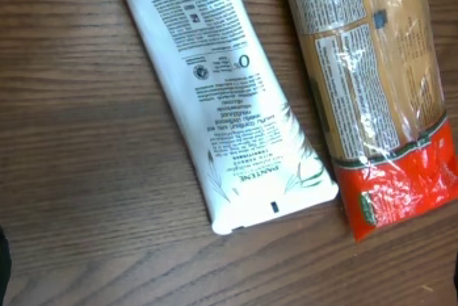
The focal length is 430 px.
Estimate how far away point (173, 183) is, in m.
0.247
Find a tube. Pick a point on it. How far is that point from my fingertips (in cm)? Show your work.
Where the fingertips would meet: pixel (222, 249), depth ≈ 9.5 cm
Tube: pixel (260, 171), depth ≈ 22.4 cm
Forward = object depth − fingertip depth = 22.4 − 9.5 = 12.9 cm
Right of the fingertips ≈ 1.9 cm
Down from the fingertips ≈ 0.4 cm
Straight-line distance = √(forward² + right² + down²) = √(12.9² + 1.9² + 0.4²) = 13.0 cm
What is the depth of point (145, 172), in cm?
24.0
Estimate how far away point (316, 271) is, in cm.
29.5
